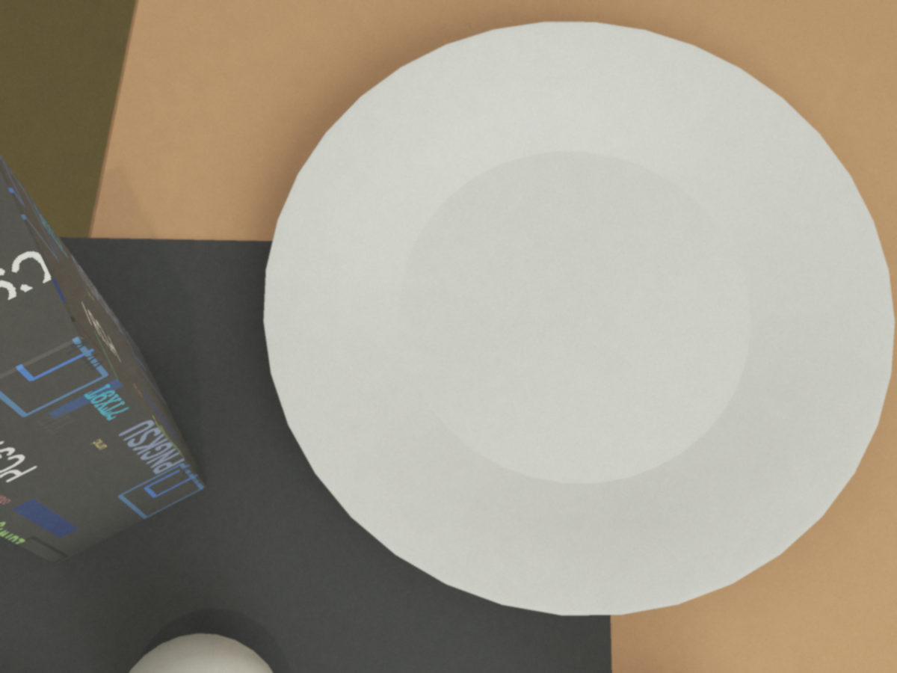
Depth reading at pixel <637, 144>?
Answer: 22.9 inches.
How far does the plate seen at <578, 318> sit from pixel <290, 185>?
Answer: 5.7 inches.
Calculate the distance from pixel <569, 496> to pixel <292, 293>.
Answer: 5.7 inches.
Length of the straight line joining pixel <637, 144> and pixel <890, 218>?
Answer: 4.7 inches.
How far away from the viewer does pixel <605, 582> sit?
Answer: 20.0 inches.
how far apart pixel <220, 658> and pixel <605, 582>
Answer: 6.0 inches.
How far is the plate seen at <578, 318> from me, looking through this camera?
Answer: 22.0 inches.
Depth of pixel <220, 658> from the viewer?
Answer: 18.2 inches.
